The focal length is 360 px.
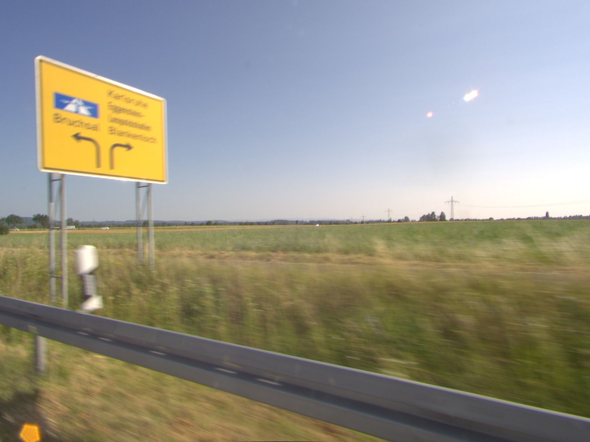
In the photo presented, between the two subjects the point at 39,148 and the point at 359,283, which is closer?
the point at 359,283

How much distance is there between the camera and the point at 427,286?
4.90 m

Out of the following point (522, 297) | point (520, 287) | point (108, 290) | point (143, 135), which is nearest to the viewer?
point (108, 290)

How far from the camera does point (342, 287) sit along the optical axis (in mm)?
5221

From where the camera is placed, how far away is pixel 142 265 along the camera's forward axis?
763cm

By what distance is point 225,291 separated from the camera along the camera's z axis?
5816 mm

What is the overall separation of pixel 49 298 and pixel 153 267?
223 cm

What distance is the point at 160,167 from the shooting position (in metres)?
7.57

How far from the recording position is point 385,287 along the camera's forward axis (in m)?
5.00

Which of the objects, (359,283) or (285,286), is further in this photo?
(285,286)

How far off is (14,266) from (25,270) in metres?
0.26

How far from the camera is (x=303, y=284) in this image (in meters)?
5.50

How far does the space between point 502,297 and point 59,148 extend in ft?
22.4

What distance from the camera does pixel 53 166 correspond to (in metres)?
5.71

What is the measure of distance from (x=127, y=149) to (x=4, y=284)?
14.3ft

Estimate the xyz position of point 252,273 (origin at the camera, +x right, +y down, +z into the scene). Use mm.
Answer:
(-735, 869, 6120)

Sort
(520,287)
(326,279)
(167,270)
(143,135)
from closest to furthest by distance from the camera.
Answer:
(520,287), (326,279), (167,270), (143,135)

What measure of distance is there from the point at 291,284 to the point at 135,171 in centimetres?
390

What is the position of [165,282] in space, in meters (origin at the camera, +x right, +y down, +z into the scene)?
(-2.29, 1.05, 6.26)

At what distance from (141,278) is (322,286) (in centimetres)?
363

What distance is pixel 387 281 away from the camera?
16.9 ft

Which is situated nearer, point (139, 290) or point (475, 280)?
point (475, 280)

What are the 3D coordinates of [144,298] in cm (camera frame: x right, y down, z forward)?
(-268, 133, 630)
